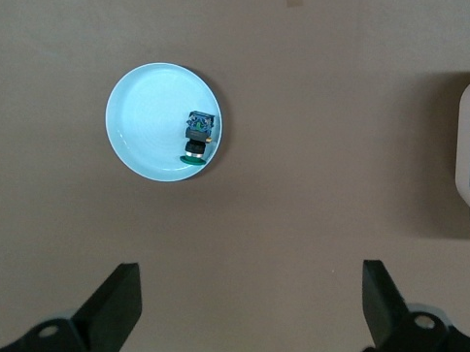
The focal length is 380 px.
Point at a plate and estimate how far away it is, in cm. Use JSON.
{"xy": [152, 100], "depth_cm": 59.1}
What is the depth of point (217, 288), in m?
0.631
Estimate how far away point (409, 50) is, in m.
0.544
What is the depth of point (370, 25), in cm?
54.5
